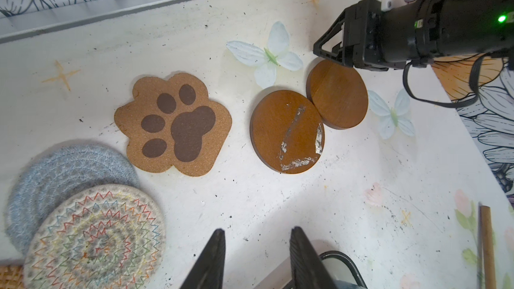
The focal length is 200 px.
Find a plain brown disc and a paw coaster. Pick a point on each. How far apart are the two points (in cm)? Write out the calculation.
Plain brown disc: pixel (337, 91), depth: about 31.6 cm
Paw coaster: pixel (175, 125), depth: about 23.8 cm
Offset across the image: about 22.6 cm
Depth offset = 31.6 - 23.8 = 7.8 cm
Straight-line distance = sqrt(offset across the image^2 + depth offset^2) = sqrt(22.6^2 + 7.8^2) = 23.9 cm
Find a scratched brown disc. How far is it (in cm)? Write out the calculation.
Location: (287, 128)
Opposite edges: (287, 90), (287, 173)
Apparent span = 173 - 90 = 83 px
Physical span: about 10.8 cm
Depth = focal length * physical span / apparent span = 200 * 10.8 / 83 = 26.0 cm
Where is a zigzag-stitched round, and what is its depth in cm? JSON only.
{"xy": [97, 245], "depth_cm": 18.9}
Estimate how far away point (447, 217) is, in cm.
34.3
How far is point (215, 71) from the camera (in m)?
0.28
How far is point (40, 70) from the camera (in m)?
0.21
